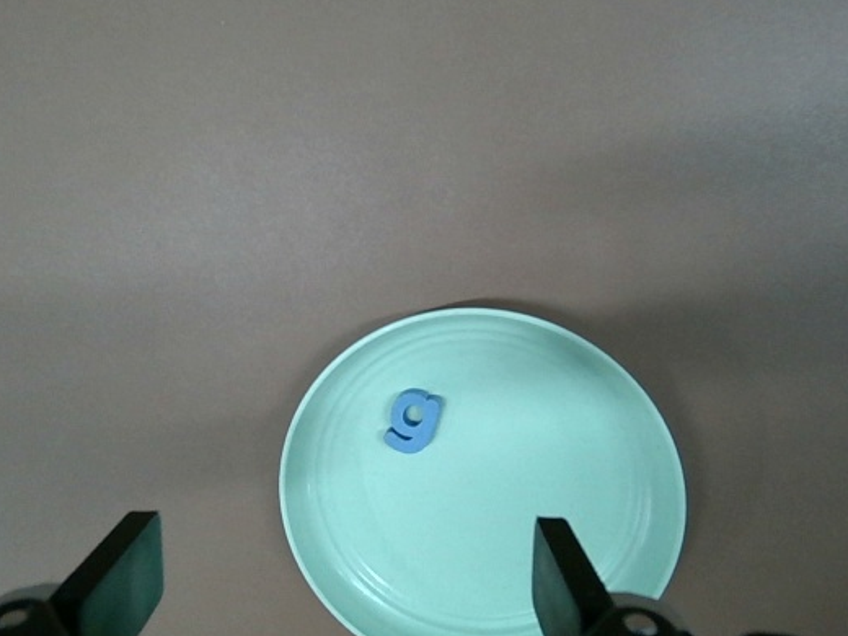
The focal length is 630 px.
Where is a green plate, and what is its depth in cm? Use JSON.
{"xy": [410, 545], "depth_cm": 34.7}
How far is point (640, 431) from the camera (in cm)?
30.3
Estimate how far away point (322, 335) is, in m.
0.340
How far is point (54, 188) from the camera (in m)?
0.350
